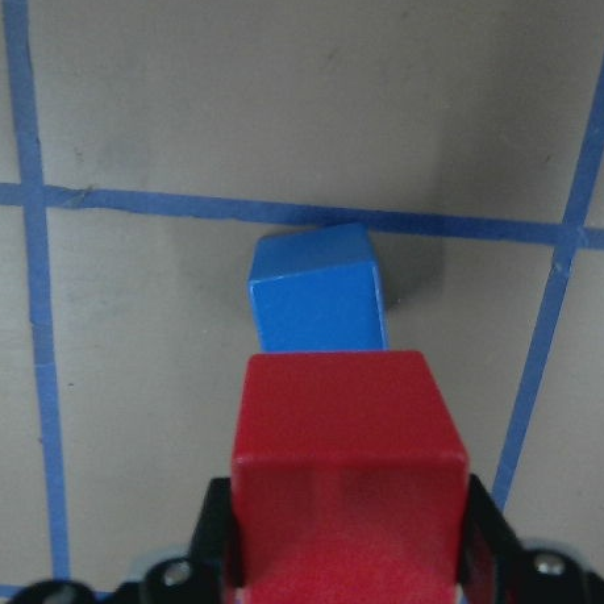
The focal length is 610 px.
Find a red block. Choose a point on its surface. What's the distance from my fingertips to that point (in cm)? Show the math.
Where the fingertips would meet: pixel (342, 508), depth ≈ 16.0 cm
Red block: pixel (349, 491), depth ≈ 12.8 cm
Ahead = object depth - fingertip depth = 12.8 - 16.0 = -3.2 cm
Right of the fingertips ≈ -0.1 cm
Down from the fingertips ≈ -1.5 cm
Total distance = sqrt(ahead^2 + right^2 + down^2) = sqrt((-3.2)^2 + (-0.1)^2 + (-1.5)^2) = 3.5 cm
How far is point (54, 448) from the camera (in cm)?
31.7
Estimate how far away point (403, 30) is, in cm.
24.4
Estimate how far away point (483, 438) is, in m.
0.312
